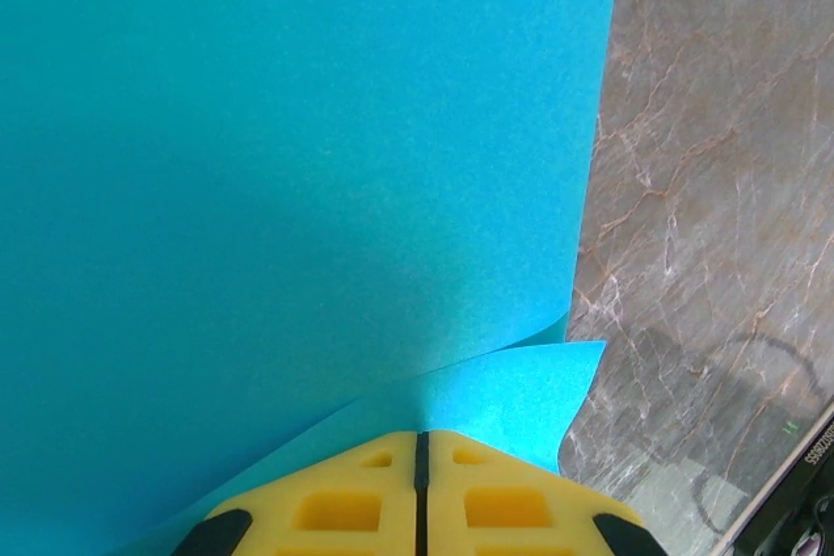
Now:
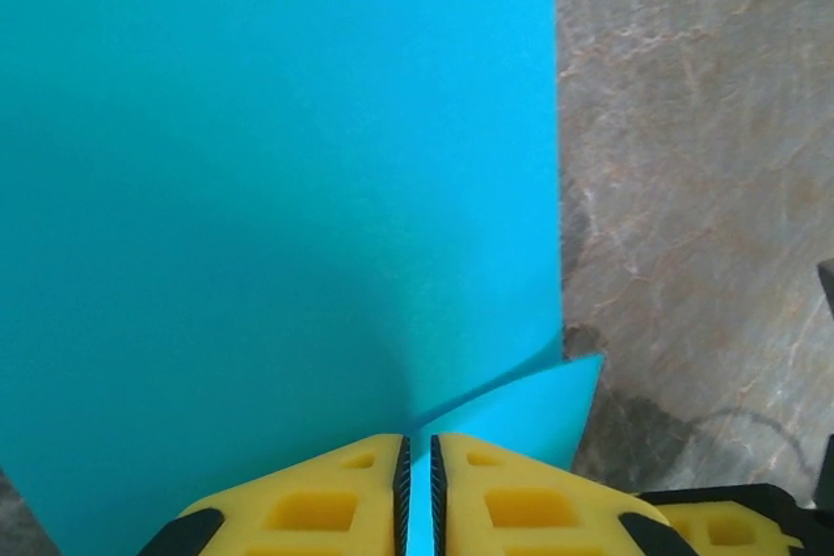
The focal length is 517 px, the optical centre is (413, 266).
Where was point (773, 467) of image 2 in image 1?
[784, 392]
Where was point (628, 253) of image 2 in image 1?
[641, 162]
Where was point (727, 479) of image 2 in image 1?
[738, 409]
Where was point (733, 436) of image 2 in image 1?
[748, 363]
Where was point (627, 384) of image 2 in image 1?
[638, 316]
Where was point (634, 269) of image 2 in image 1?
[647, 181]
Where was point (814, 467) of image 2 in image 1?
[825, 387]
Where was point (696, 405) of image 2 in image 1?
[711, 334]
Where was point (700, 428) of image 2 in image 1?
[715, 357]
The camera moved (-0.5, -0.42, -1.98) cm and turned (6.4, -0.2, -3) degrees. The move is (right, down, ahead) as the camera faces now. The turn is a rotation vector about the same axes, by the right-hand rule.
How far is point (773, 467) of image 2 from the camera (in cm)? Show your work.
Same point in image 1: (784, 392)
Lens distortion: small
Without the rotation = (784, 392) rotated by (-6.4, 0.2, 3) degrees = (792, 476)
Shift in x = 792 - 773 = 19 px
Pixels from centre = 792 - 413 = 379 px
Depth = (focal length * move right - pixels from centre * move ahead) / shift = (517 * (-0.5) - 379 * (-1.98)) / 19 = (-258.5 - (-750.42)) / 19 = 491.92 / 19 = 25.9 cm
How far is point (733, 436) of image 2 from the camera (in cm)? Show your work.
Same point in image 1: (748, 363)
Lens distortion: small
Without the rotation = (748, 363) rotated by (-6.4, 0.2, 3) degrees = (753, 443)
Shift in x = 753 - 733 = 20 px
Pixels from centre = 753 - 413 = 340 px
Depth = (focal length * move right - pixels from centre * move ahead) / shift = (517 * (-0.5) - 340 * (-1.98)) / 20 = (-258.5 - (-673.2)) / 20 = 414.7 / 20 = 20.7 cm
